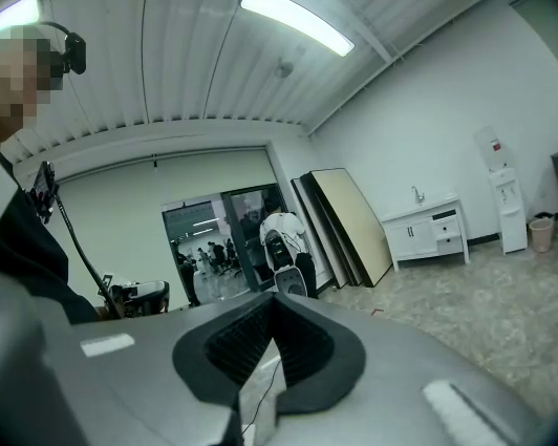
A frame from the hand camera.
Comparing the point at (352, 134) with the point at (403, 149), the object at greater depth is the point at (352, 134).
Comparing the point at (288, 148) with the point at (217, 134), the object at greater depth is the point at (288, 148).
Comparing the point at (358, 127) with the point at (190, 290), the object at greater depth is the point at (358, 127).
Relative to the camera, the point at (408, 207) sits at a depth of 7 feet.
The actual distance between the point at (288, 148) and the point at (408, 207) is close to 7 feet.
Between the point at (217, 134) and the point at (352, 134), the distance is 7 feet.
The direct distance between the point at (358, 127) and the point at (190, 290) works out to 12 feet.
